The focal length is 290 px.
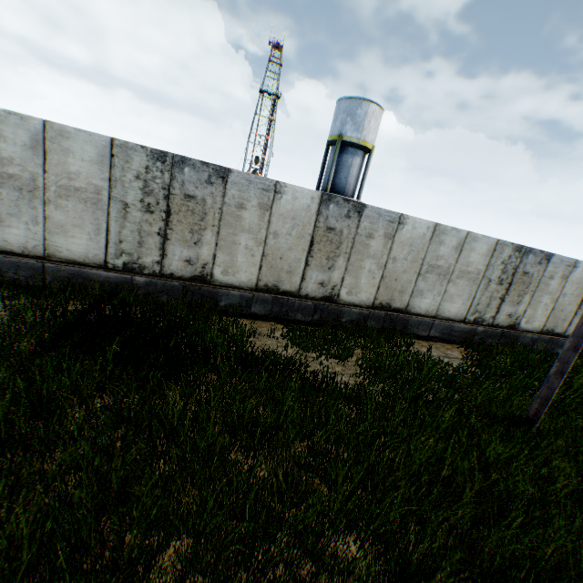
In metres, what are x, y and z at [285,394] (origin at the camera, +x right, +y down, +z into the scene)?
(-0.10, 1.72, 4.86)

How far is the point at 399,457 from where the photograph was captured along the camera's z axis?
4.14 m

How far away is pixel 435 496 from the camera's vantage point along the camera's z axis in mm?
3773

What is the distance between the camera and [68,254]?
679 cm

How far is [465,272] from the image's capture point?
9.46m

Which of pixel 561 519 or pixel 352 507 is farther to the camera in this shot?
pixel 561 519

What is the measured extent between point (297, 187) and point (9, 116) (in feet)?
19.8

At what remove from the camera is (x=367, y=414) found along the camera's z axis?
501 centimetres

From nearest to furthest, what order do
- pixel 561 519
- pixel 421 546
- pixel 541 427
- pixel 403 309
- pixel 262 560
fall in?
pixel 262 560
pixel 421 546
pixel 561 519
pixel 541 427
pixel 403 309

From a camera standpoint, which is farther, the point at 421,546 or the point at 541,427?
the point at 541,427

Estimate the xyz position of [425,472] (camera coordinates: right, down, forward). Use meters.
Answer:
(1.84, 2.48, 4.00)

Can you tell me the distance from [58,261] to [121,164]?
2.72 m

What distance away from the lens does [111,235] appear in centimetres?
686

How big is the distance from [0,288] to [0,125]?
10.8 ft

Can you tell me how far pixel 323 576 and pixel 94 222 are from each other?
24.8 ft

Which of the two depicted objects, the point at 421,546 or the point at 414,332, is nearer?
the point at 421,546

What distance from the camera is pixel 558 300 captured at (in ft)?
35.4

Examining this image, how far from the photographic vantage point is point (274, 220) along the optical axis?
7.58 meters

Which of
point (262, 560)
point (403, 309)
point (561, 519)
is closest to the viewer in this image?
point (262, 560)

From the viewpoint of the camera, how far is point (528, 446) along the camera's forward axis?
4.91m

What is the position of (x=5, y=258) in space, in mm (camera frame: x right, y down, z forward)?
(-6376, -742, 6508)

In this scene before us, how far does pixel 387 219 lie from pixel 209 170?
4912 mm

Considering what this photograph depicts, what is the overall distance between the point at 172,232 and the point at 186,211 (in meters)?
0.62
